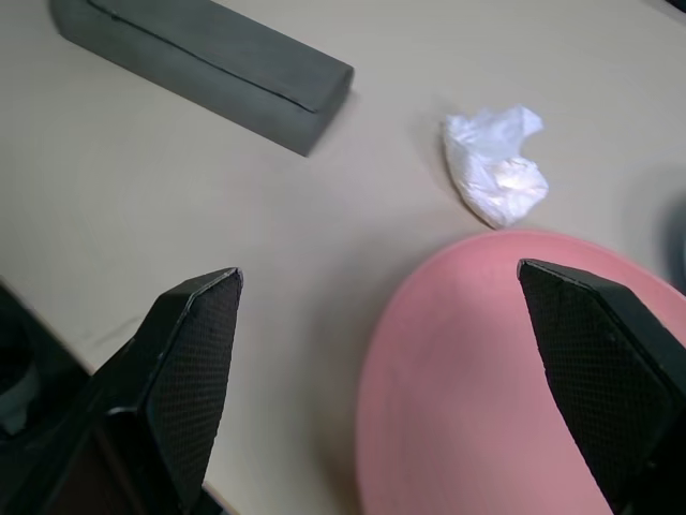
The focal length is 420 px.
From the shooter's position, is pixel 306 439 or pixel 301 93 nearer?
pixel 306 439

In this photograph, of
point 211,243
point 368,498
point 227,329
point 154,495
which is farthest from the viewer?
point 211,243

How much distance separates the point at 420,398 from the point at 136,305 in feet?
0.400

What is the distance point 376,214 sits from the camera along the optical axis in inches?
8.76

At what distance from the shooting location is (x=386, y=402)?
0.541 ft

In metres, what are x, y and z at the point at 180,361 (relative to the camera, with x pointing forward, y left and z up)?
(0.066, 0.025, -0.017)

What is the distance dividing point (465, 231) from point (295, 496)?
0.153 metres

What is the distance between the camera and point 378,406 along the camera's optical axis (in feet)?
0.533

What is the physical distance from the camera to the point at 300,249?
0.659ft

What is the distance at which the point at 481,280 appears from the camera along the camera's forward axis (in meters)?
0.203

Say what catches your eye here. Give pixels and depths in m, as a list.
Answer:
- crumpled white tissue [494,163]: 0.229 m

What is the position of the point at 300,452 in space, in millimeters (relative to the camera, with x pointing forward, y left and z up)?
(156, 15, -73)

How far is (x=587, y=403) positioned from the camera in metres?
0.073

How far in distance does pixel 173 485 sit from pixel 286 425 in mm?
102

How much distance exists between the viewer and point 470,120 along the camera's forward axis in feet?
0.787

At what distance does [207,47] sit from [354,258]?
0.132 metres

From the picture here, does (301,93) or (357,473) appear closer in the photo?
(357,473)

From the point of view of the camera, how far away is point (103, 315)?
6.56 inches
